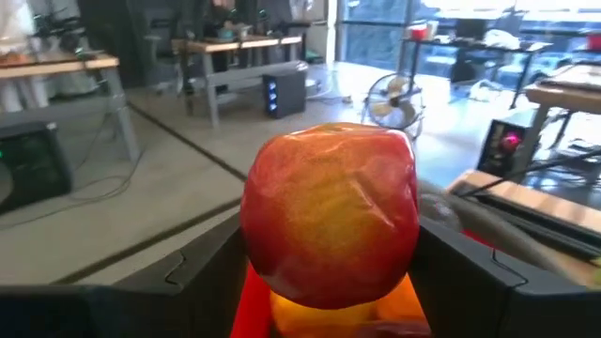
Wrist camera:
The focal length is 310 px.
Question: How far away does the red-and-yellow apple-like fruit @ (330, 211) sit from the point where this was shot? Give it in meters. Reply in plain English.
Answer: The camera is 0.08 m from the red-and-yellow apple-like fruit @ (330, 211).

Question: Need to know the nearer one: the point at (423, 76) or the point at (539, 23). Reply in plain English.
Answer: The point at (539, 23) is closer to the camera.

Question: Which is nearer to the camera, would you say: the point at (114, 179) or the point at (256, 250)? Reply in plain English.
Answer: It looks like the point at (256, 250) is nearer.

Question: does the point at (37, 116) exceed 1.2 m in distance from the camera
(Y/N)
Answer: Y

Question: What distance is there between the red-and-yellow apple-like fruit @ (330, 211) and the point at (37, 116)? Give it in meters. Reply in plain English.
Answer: It comes to 2.75 m.

